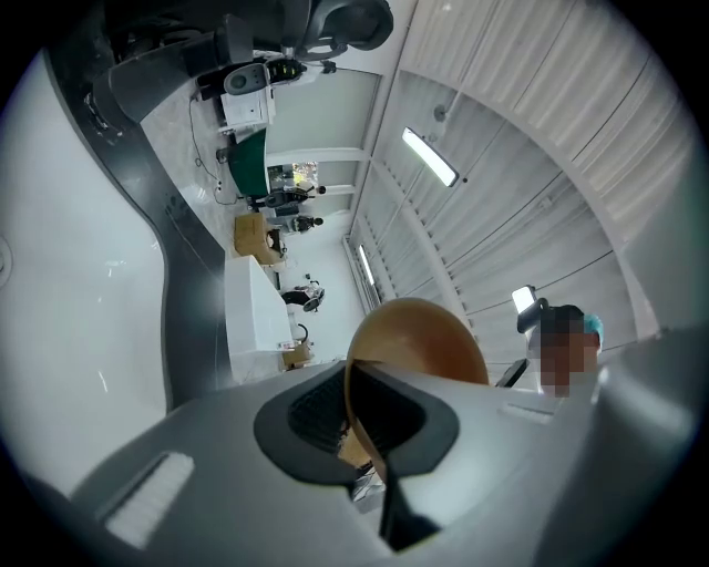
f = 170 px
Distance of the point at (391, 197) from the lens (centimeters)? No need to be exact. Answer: The distance from the camera to the point at (391, 197) is 309 cm.
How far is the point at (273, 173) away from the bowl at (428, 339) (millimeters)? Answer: The distance from the point at (273, 173) to the bowl at (428, 339) is 4182 mm.
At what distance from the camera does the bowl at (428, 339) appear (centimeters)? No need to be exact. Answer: Measured from the camera, the bowl at (428, 339) is 13 cm away.
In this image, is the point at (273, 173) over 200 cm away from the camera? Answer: yep
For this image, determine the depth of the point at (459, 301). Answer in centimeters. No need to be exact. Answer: The point at (459, 301) sits 203 cm from the camera.
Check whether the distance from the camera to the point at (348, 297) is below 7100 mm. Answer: yep
